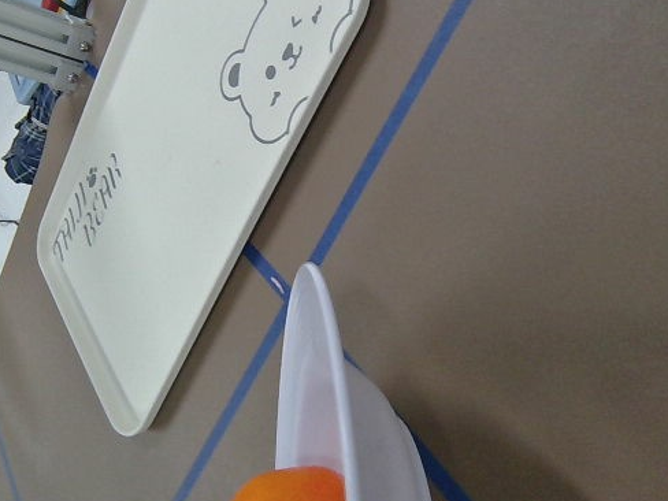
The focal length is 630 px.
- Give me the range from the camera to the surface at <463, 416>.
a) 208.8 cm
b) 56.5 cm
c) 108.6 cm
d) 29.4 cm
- d) 29.4 cm
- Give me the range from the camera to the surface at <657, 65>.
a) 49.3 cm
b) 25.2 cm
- b) 25.2 cm
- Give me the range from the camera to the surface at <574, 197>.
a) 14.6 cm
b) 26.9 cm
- b) 26.9 cm
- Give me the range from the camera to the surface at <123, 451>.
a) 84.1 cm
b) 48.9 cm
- b) 48.9 cm
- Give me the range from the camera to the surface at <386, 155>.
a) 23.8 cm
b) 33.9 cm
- b) 33.9 cm
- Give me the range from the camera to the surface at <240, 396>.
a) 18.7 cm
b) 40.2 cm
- b) 40.2 cm
